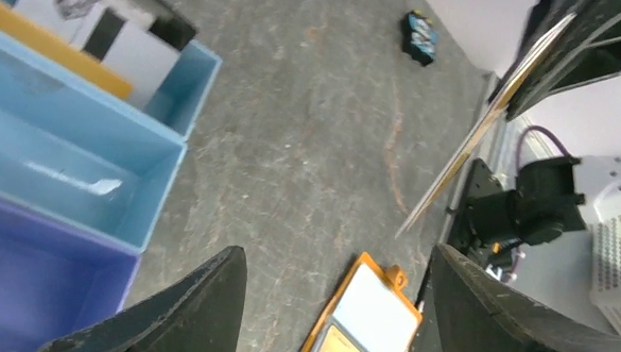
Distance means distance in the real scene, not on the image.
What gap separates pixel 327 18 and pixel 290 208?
9.41 inches

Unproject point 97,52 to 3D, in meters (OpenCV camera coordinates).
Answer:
(-0.130, -0.075, 0.293)

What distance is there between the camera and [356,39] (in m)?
0.554

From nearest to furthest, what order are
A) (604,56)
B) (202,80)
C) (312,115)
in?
(604,56), (202,80), (312,115)

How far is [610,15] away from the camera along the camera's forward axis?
0.157m

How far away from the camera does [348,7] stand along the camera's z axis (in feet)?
1.842

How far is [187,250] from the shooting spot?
0.350m

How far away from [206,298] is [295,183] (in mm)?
331

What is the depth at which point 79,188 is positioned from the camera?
0.312 meters

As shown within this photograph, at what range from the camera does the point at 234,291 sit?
129 millimetres

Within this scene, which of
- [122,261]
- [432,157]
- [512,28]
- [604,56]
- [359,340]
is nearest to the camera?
[604,56]

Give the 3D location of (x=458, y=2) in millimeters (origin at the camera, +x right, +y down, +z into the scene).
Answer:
(227, -266, 700)

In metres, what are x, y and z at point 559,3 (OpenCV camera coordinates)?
(0.091, -0.063, 0.163)

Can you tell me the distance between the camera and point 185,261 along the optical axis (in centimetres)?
34.7

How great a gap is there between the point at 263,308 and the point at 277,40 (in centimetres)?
26.2

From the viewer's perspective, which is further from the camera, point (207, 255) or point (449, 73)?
point (449, 73)

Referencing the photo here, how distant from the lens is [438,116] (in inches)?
24.49

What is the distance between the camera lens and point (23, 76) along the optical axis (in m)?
0.262

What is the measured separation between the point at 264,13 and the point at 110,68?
212 mm

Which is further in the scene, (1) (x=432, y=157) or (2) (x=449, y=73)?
(2) (x=449, y=73)

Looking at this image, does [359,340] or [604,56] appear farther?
[359,340]

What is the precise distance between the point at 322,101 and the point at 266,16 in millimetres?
100

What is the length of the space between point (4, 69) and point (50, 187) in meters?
0.077
